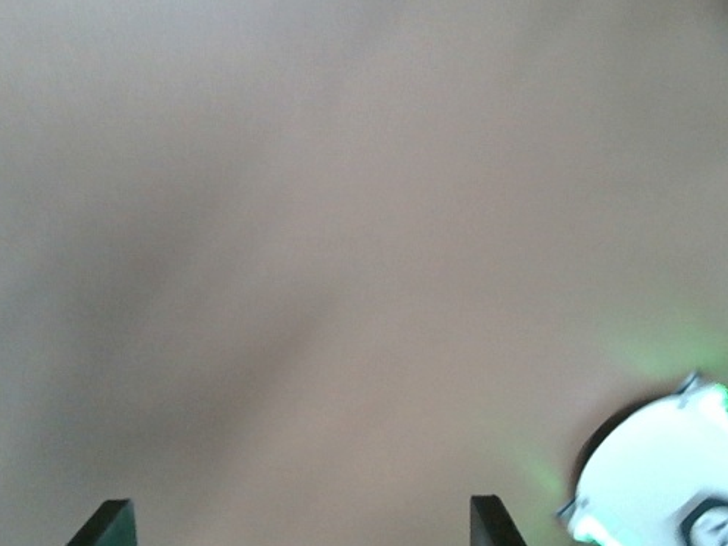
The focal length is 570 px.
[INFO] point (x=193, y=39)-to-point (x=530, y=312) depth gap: 15.2 cm
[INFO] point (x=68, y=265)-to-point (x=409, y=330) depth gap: 9.8 cm
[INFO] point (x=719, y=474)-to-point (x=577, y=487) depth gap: 8.6 cm
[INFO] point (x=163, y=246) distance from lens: 29.3 cm
